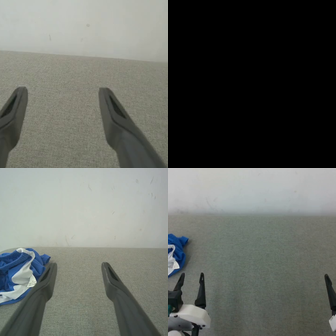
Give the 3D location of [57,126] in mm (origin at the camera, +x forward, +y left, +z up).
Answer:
(276, 39, -62)

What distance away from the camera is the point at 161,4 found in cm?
49.7

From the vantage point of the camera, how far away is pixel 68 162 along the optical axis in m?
0.237

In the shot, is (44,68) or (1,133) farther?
(44,68)

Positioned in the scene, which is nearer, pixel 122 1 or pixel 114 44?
pixel 122 1

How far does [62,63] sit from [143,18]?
0.266 m

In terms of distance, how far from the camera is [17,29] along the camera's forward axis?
59.8 centimetres

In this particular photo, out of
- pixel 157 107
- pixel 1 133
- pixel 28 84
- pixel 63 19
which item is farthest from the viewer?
pixel 63 19

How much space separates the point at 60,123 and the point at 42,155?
0.055 m

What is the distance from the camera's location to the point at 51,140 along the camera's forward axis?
0.257 meters

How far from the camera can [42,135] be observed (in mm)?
262

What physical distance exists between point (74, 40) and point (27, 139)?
15.92 inches

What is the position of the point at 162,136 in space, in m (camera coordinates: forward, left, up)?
(0.276, -0.108, -0.072)

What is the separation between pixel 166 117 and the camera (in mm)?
305

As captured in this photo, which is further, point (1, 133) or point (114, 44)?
point (114, 44)

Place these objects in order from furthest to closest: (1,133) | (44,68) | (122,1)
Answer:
(122,1), (44,68), (1,133)

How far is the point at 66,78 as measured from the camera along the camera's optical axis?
1.239 ft

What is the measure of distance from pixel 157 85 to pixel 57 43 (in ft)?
1.161

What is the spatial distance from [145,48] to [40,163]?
1.532ft

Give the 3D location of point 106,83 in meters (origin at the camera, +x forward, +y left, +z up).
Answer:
(0.371, -0.043, 0.002)

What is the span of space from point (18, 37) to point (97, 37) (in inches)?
10.66

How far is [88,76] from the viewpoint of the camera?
1.280 feet

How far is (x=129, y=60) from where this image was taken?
1.530 feet
